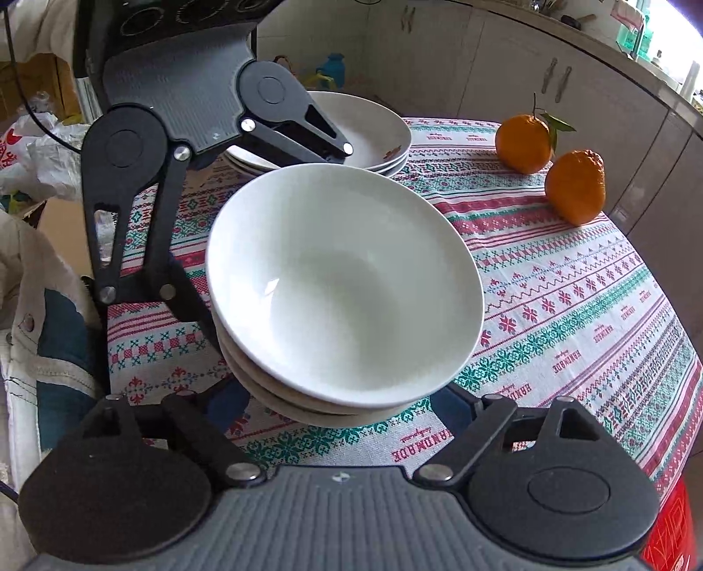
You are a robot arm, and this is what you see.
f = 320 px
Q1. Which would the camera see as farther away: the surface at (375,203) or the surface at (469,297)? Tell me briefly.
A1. The surface at (375,203), I'd say.

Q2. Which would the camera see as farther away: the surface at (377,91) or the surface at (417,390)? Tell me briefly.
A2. The surface at (377,91), I'd say.

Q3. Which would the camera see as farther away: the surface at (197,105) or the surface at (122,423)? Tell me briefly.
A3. The surface at (197,105), I'd say.

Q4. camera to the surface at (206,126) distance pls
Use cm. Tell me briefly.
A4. Roughly 13.2 cm.

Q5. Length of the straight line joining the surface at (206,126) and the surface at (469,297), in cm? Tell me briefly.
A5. It's about 14.3 cm.

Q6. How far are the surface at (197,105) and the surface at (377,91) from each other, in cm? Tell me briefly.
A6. My estimate is 185.7 cm.

